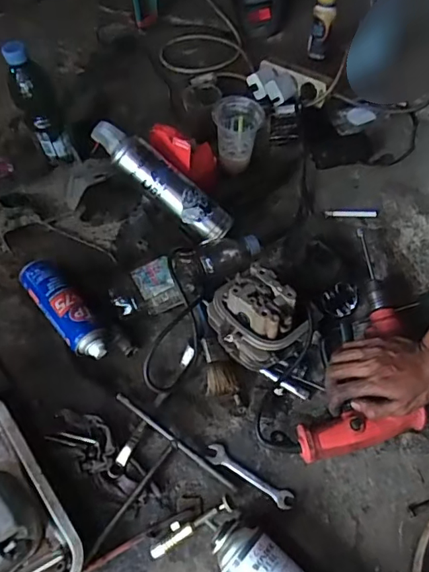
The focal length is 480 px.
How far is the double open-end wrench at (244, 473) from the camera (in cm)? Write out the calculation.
Opposite edges: (207, 447), (292, 505)
Actual size across the view ~ 13.2 cm
Size in the image = sqrt((292 - 207)**2 + (505 - 447)**2) = 103 px
Distance from the camera = focal length * actual size / size in the image = 480 * 13.2 / 103 = 61.5 cm
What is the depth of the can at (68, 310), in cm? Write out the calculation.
Opposite edges: (29, 262), (102, 358)
Actual size across the view ~ 17.6 cm
Size in the image = sqrt((102 - 29)**2 + (358 - 262)**2) = 121 px
Distance from the camera = focal length * actual size / size in the image = 480 * 17.6 / 121 = 69.8 cm
